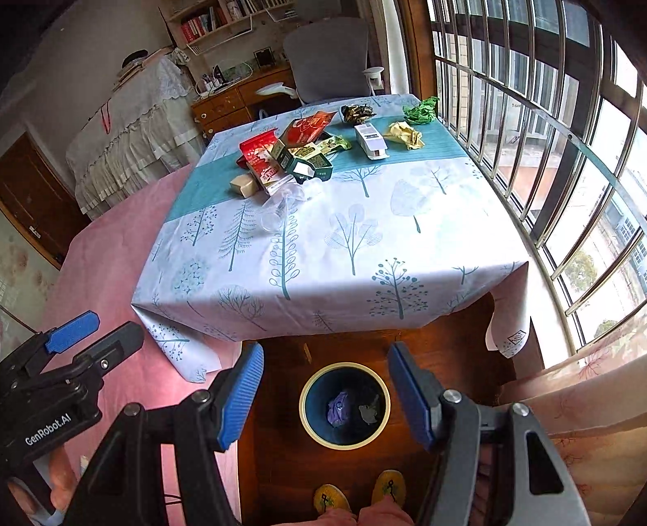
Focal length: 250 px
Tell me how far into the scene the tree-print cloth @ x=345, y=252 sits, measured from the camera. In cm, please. approx. 31.7 cm
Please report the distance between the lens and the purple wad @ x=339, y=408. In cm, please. approx. 73.3 cm
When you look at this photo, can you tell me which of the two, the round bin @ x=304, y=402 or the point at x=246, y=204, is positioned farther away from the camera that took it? the round bin @ x=304, y=402
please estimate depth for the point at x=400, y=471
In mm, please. approx. 589 mm
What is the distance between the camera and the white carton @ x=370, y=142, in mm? approx. 404 mm
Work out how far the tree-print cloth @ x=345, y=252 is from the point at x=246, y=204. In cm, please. approx. 23.0 cm
